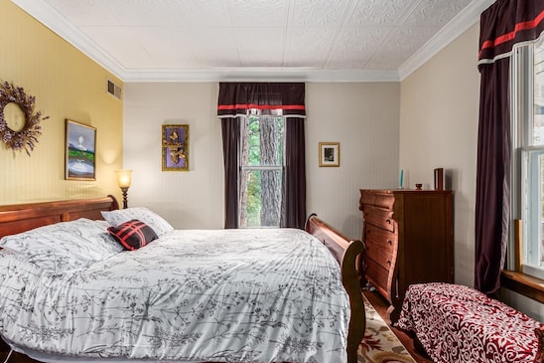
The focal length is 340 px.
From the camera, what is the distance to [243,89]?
4.33 metres

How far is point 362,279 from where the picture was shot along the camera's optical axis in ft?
13.3

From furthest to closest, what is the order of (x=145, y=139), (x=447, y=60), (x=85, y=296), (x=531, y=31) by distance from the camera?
(x=145, y=139), (x=447, y=60), (x=531, y=31), (x=85, y=296)

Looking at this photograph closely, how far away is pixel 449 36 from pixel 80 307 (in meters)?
3.72

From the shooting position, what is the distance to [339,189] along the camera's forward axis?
14.6 feet

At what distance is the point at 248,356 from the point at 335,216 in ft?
9.49

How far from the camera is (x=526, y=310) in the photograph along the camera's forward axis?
7.62 ft

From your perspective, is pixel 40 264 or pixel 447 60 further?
pixel 447 60

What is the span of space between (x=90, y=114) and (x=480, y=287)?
396 centimetres

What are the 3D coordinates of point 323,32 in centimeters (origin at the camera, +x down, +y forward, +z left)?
(-144, 325, -49)

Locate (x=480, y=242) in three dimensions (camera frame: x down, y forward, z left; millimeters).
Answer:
(474, 2636, -1635)

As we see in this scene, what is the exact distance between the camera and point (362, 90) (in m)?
4.47

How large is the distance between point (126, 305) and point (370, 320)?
2235mm

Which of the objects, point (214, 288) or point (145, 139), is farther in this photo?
point (145, 139)

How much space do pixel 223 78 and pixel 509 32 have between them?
9.99 feet

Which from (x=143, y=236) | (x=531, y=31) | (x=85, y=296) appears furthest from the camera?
(x=143, y=236)

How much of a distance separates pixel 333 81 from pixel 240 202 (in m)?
2.00

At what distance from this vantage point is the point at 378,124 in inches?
177

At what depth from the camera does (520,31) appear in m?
2.25

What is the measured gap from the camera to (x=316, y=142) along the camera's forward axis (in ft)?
14.6

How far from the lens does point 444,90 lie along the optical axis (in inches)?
133

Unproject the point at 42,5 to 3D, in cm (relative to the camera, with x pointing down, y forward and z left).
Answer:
(-141, 269, 185)

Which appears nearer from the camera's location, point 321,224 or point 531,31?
point 531,31
